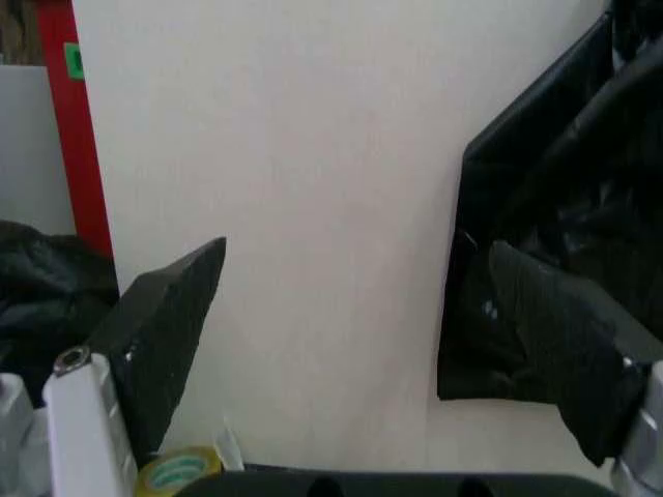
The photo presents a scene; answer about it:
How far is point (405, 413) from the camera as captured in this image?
0.499 meters

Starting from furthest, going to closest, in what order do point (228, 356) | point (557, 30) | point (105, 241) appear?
point (105, 241)
point (228, 356)
point (557, 30)

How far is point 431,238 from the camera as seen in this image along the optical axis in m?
0.424

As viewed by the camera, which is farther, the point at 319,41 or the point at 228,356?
the point at 228,356

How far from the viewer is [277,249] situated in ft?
1.443

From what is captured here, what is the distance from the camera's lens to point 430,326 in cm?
45.7

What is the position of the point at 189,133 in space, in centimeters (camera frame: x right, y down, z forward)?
(-17.2, -10.8, 40.4)

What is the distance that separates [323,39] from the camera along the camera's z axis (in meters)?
0.369

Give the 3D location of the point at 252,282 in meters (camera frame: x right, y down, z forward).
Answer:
(-0.107, 0.031, 0.455)

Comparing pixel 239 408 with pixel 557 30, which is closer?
pixel 557 30

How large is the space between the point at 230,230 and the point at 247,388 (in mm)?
187

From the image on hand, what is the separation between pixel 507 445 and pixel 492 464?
0.033 meters

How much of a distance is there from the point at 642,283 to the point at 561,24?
245 mm

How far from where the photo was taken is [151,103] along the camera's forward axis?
396mm

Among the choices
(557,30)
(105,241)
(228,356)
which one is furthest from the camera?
(105,241)

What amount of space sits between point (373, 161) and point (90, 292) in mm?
384

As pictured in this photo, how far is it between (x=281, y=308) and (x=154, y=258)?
17.8 centimetres

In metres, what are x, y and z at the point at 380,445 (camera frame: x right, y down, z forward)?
(0.076, 0.224, 0.517)

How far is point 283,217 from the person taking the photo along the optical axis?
428mm

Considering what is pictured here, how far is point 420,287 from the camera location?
0.443 m

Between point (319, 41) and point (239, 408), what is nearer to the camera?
point (319, 41)

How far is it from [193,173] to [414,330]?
0.329 meters

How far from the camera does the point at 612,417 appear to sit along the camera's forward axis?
0.072 metres
